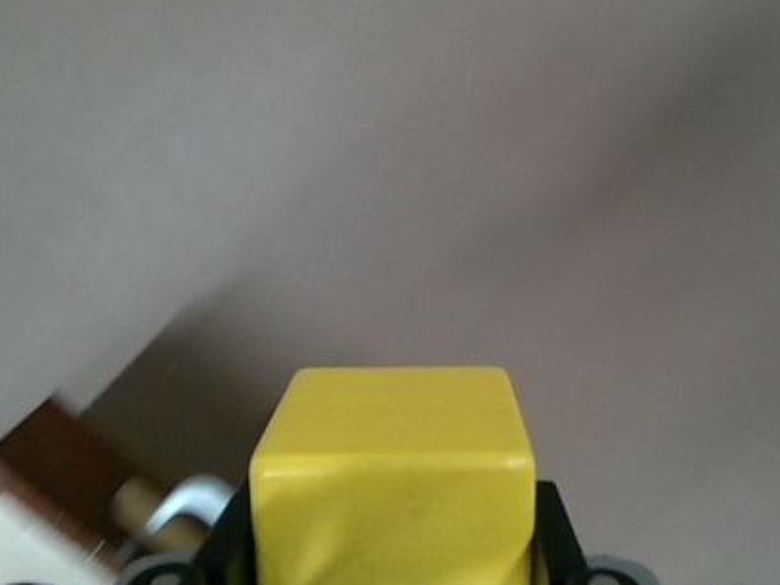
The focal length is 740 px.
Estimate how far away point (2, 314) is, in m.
0.49
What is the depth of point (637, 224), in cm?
49.0
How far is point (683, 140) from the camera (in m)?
0.48
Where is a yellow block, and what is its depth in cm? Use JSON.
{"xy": [392, 475], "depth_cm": 12.6}
